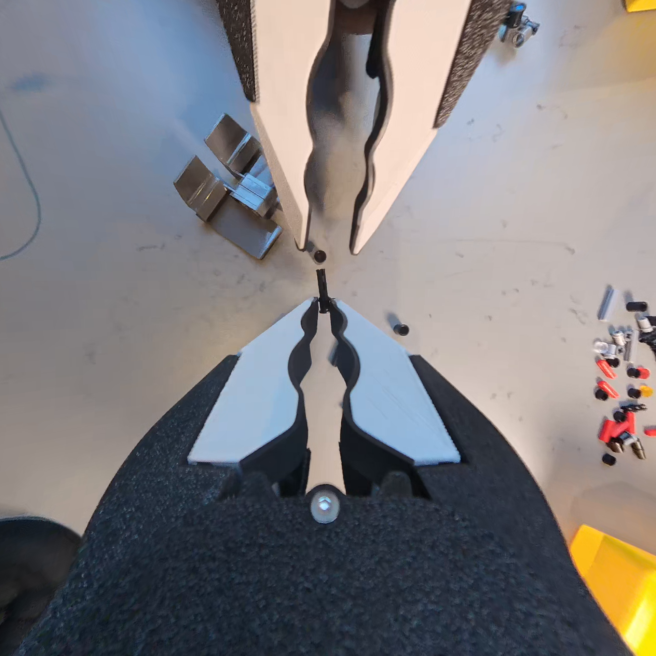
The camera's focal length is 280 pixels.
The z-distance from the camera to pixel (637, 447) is 20 cm.
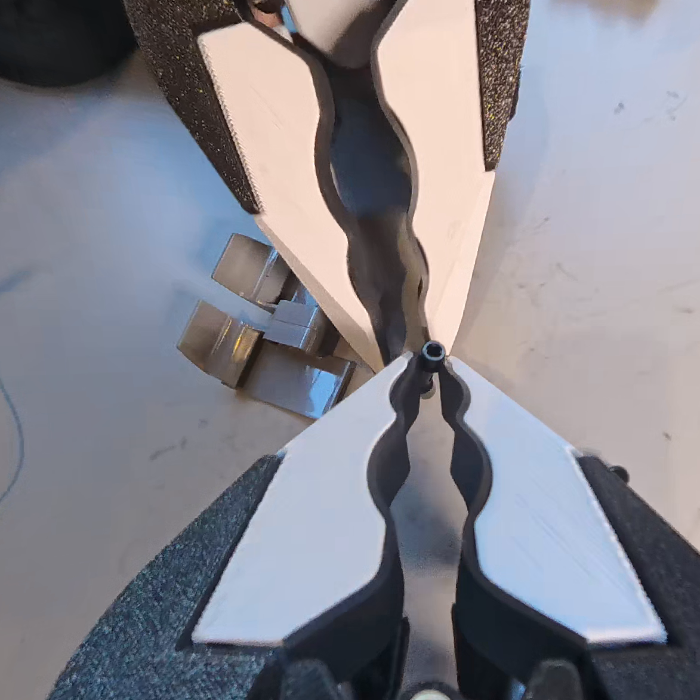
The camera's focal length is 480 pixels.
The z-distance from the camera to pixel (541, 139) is 19 cm.
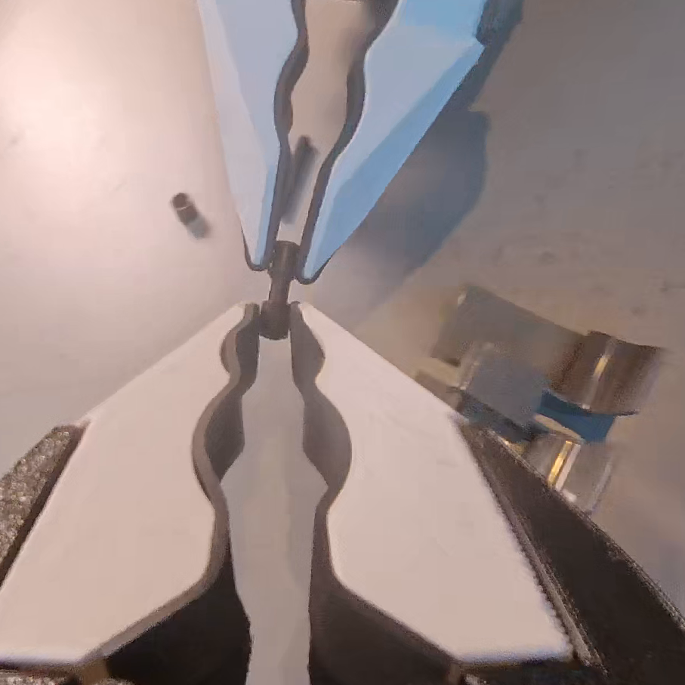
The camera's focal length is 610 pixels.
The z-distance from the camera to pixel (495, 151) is 21 cm.
